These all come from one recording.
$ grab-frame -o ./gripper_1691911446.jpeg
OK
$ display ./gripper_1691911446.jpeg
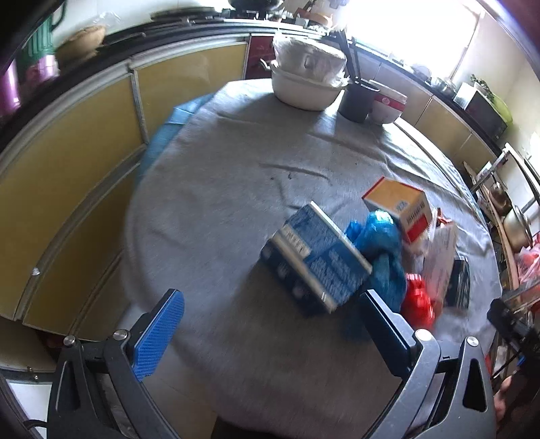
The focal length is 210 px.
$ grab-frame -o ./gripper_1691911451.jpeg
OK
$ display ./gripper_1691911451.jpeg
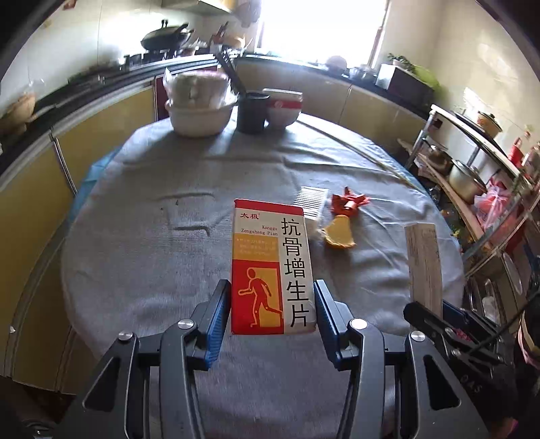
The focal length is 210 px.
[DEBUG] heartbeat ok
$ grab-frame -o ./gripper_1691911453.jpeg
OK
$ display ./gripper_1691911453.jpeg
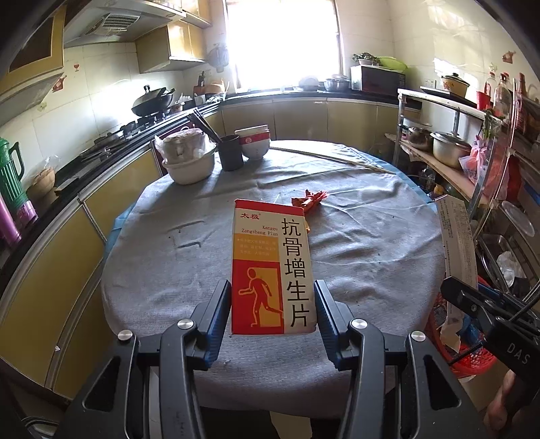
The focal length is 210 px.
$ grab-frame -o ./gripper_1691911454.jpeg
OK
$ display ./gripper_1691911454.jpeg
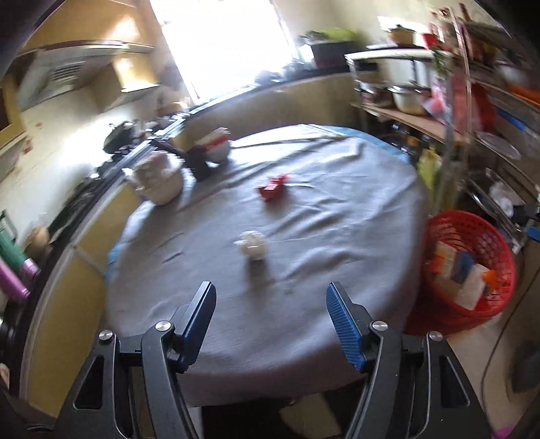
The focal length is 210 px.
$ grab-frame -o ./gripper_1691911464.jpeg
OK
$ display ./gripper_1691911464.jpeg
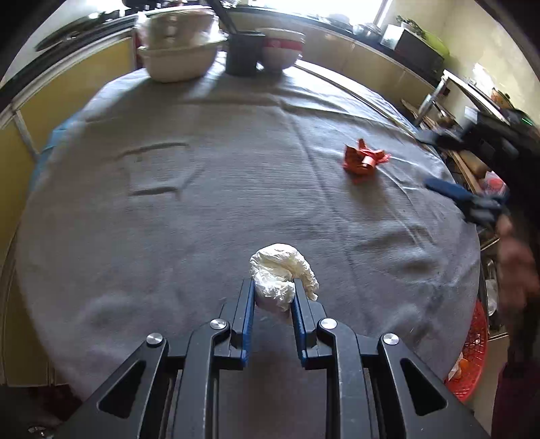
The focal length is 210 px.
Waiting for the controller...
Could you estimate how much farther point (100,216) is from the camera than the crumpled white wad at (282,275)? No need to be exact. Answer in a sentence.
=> The front-to-back separation from the crumpled white wad at (282,275) back to point (100,216) is 32 mm.
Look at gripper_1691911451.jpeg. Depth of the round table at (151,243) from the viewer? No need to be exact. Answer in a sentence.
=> In camera coordinates, the round table at (151,243) has a depth of 243 mm.
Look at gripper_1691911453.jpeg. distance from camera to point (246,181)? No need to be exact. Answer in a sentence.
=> The camera is separated from point (246,181) by 565 mm.
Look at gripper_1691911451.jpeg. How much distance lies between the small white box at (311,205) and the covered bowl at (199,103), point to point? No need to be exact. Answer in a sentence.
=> Measured point to point, the small white box at (311,205) and the covered bowl at (199,103) are 342 mm apart.
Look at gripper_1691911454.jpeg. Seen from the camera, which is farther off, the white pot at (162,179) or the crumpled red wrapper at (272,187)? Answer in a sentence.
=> Of the white pot at (162,179) and the crumpled red wrapper at (272,187), the one with the larger depth is the white pot.
